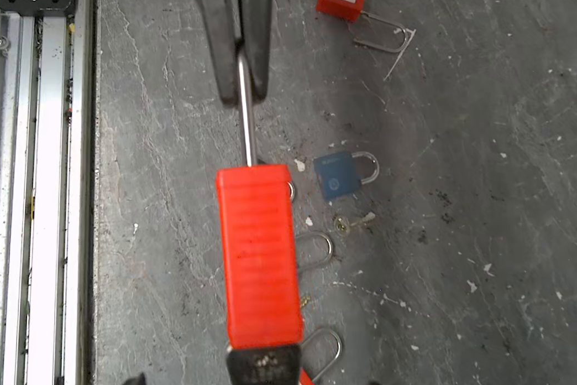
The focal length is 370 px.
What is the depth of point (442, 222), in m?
0.369
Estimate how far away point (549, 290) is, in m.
0.367
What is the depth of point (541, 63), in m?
0.414
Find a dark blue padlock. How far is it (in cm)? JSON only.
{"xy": [333, 167], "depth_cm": 35.5}
